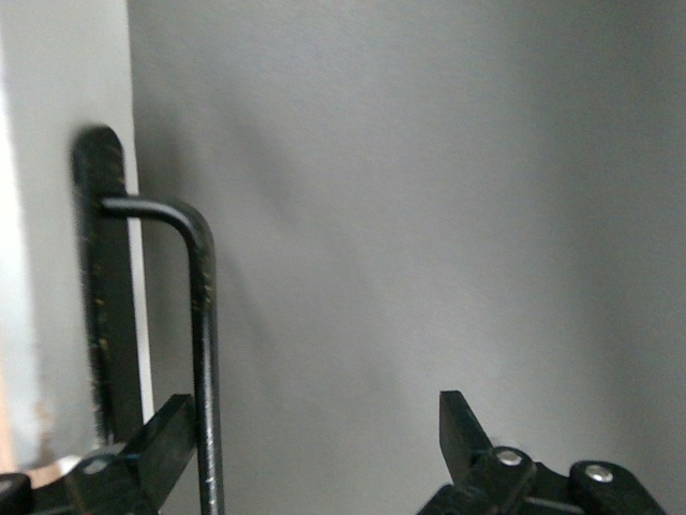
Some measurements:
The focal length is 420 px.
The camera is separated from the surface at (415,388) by 31.2 cm.
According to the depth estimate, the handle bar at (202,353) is 14.5 cm from the camera.
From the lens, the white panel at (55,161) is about 12.0 cm away.
